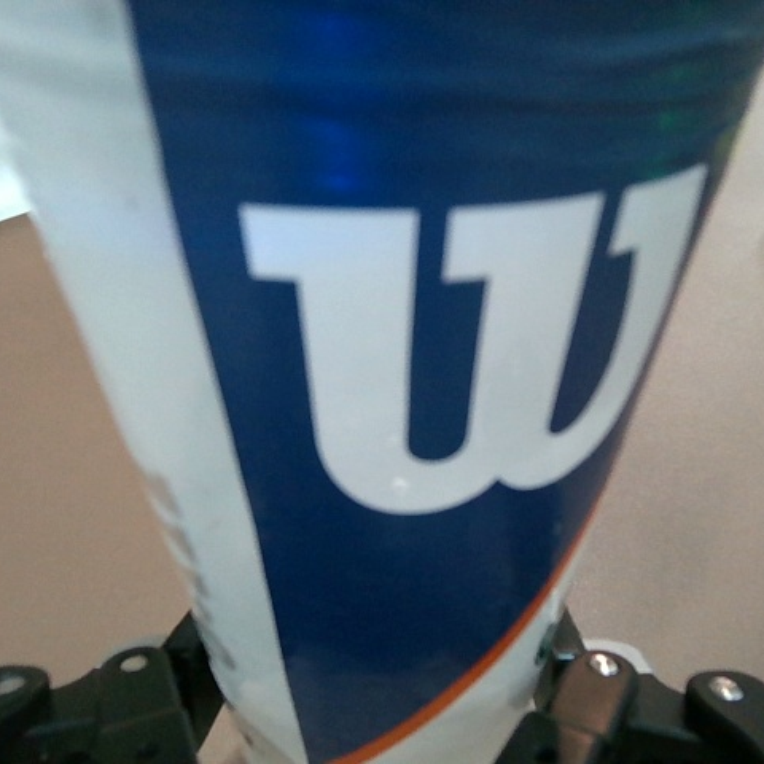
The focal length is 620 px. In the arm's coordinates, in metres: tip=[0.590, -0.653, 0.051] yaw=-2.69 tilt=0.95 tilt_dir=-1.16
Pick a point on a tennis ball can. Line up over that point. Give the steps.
Tennis ball can: pixel (366, 242)
Spot straight below the gripper: (384, 698)
Offset right in the picture ≈ -0.001 m
Offset up in the picture ≈ -0.032 m, ignoring height (the point only appears above the landing spot because of the viewpoint)
Picture right, in the arm's axes = (cos(yaw), sin(yaw)) = (cos(-2.69), sin(-2.69)) = (-0.900, -0.436)
Picture up, in the arm's axes = (-sin(yaw), cos(yaw)) = (0.436, -0.900)
Move = offset right × picture right + offset up × picture up = -0.001 × (-0.900, -0.436) + (-0.032) × (0.436, -0.900) = (-0.013, 0.029) m
Goal = tip + move = (0.590, -0.653) + (-0.013, 0.029) = (0.577, -0.624) m
Length of the move = √((-0.013)² + 0.029²) = 0.032 m
Lined up before moving (within 0.02 m)? 0.032 ≥ 0.02, so no
